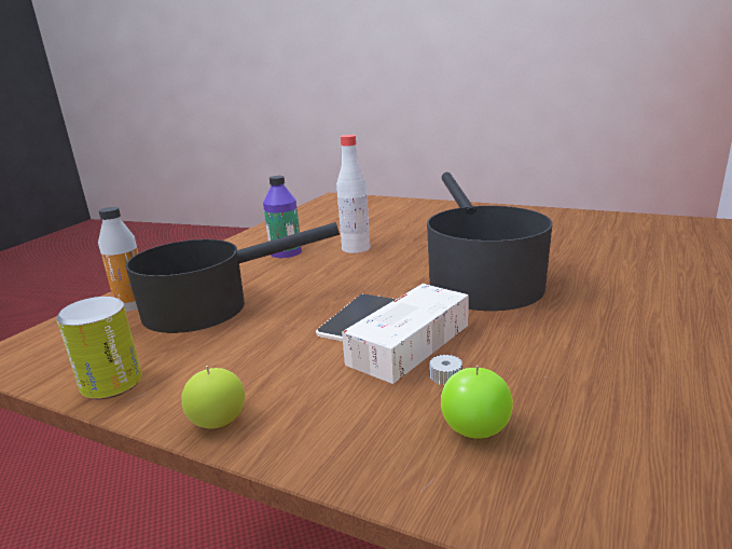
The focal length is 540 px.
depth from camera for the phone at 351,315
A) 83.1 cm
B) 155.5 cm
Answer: A
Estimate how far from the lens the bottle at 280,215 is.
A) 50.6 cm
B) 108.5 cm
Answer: B
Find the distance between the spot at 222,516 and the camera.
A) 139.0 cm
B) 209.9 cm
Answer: A
